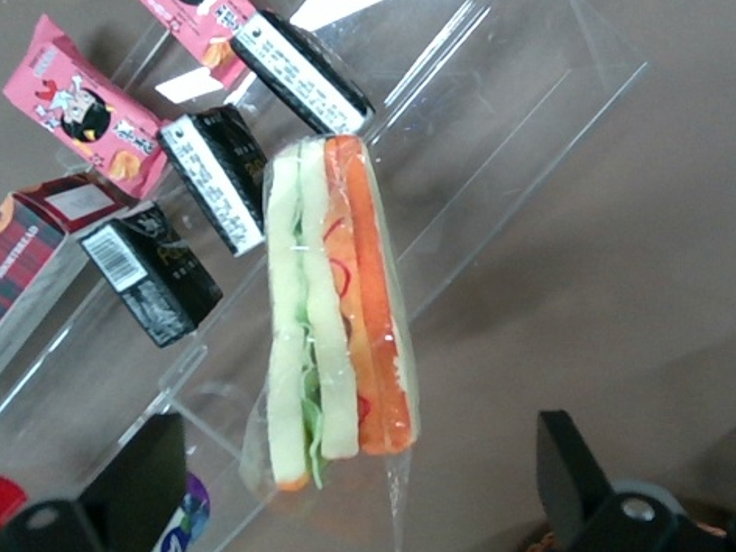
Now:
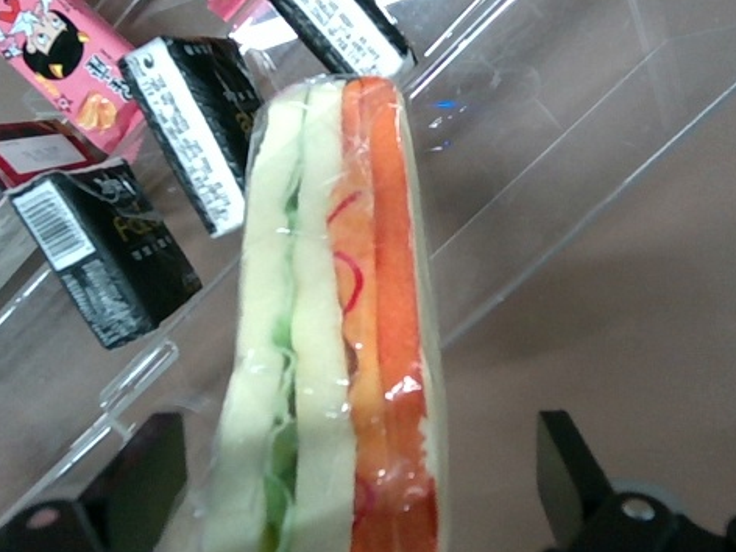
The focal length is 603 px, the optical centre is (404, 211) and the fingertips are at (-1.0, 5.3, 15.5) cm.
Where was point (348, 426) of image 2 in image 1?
[349, 365]
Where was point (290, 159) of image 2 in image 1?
[293, 198]
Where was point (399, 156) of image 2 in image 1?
[367, 191]
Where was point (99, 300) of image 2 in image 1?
[152, 311]
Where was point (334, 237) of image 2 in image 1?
[329, 249]
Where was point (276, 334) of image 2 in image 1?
[298, 314]
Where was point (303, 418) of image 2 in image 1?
[321, 363]
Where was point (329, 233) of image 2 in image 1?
[325, 246]
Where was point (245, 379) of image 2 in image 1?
[282, 344]
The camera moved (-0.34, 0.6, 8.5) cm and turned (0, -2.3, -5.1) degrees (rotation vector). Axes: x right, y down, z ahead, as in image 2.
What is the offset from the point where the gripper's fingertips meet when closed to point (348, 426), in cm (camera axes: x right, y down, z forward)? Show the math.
Match in image 1: (349, 365)
Lens distortion: small
Corrected for the turn = (349, 365) rotated by (0, 2.3, 5.1) degrees = (360, 360)
Disparity in y = 360 − 426 = -66 px
Pixels from centre = 360 − 211 = 149 px
Depth = (focal length × move down − pixels from centre × move ahead) ÷ disparity = (603 × 0.6 − 149 × 8.5) ÷ (-66) = (361.8 − 1266.5) ÷ (-66) = -904.7 ÷ (-66) = 13.7 cm
Right of the camera = (x − centre x) × depth ÷ focal length = (348 − 404) × 13.7 ÷ 603 = -1.3 cm
Down from the camera = (y − centre y) × depth ÷ focal length = (426 − 211) × 13.7 ÷ 603 = 4.9 cm
Offset = (right, down, depth) − fingertips = (-1.3, 4.9, 13.7) − (-1.0, 5.3, 15.5) = (-0.3, -0.4, -1.8) cm
Would closing now pinch that exact spot? yes
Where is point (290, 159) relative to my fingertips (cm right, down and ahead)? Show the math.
Match in image 1: (293, 198)
Lens distortion: small
Corrected for the turn = (293, 198) rotated by (0, 2.3, 5.1) degrees = (319, 189)
Disparity in y = 189 − 159 = 30 px
Pixels from centre = 189 − 211 = -22 px
Depth = (focal length × move down − pixels from centre × move ahead) ÷ disparity = (603 × 0.6 − (-22) × 8.5) ÷ 30 = (361.8 − (-187)) ÷ 30 = 548.8 ÷ 30 = 18.3 cm
Right of the camera = (x − centre x) × depth ÷ focal length = (290 − 404) × 18.3 ÷ 603 = -3.5 cm
Down from the camera = (y − centre y) × depth ÷ focal length = (159 − 211) × 18.3 ÷ 603 = -1.6 cm
Offset = (right, down, depth) − fingertips = (-3.5, -1.6, 18.3) − (-1.0, 5.3, 15.5) = (-2.5, -6.9, 2.8) cm
Would closing now pinch that exact spot? no
